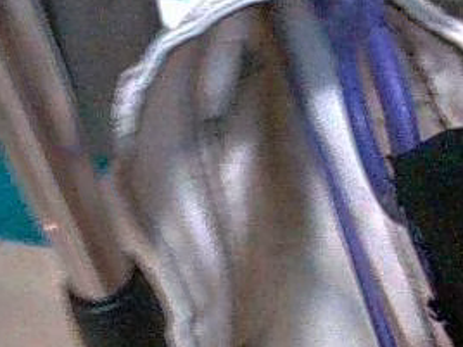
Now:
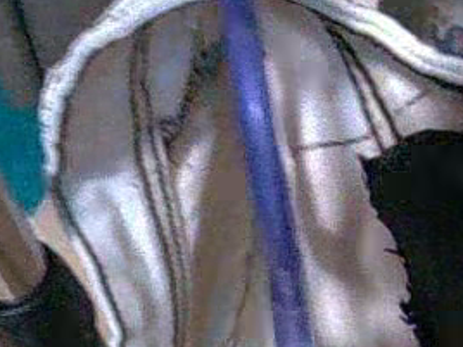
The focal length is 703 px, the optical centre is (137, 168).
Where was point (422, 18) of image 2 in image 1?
hidden
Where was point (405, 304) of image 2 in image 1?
on the gripper
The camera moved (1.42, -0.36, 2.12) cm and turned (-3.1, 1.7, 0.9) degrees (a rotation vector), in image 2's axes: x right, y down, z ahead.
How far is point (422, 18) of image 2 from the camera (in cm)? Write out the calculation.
Same point in image 1: hidden, so can't triangulate
Estimated depth ~ 53.9 cm
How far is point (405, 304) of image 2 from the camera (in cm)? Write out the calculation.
Same point in image 1: it moves with the camera, so can't triangulate
Estimated depth ~ 10.3 cm
